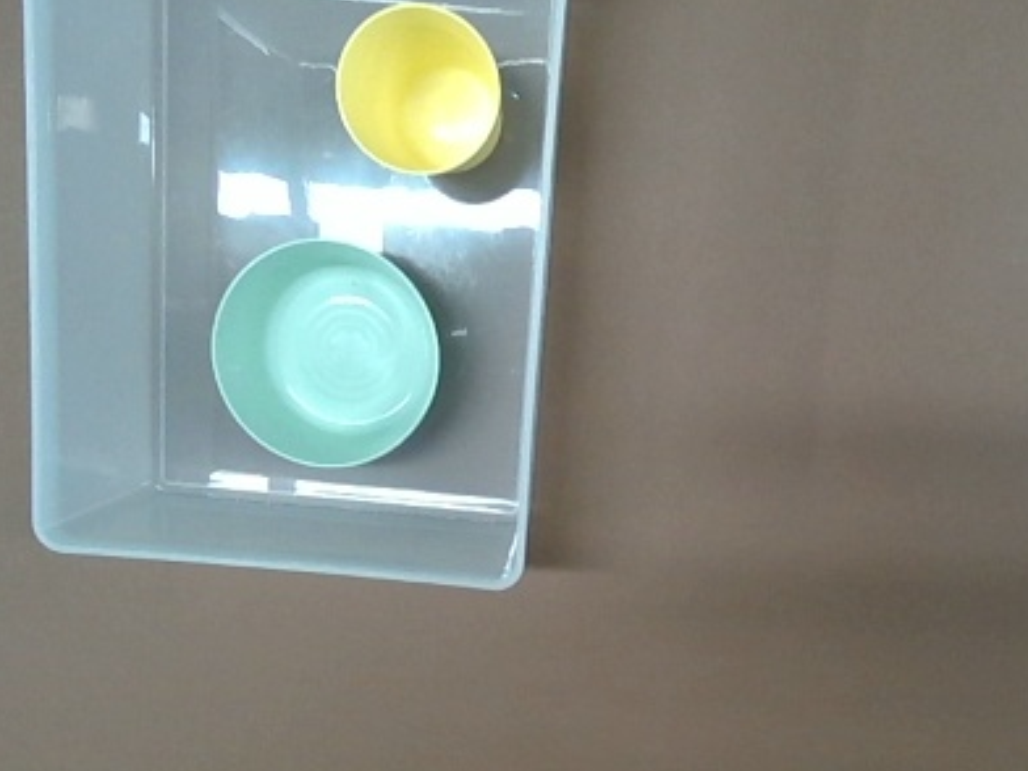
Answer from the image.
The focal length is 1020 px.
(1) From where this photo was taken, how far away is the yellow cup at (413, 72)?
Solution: ~53 cm
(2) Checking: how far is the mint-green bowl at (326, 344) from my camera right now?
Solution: ~58 cm
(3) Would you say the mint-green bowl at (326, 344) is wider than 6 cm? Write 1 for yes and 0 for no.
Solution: 1
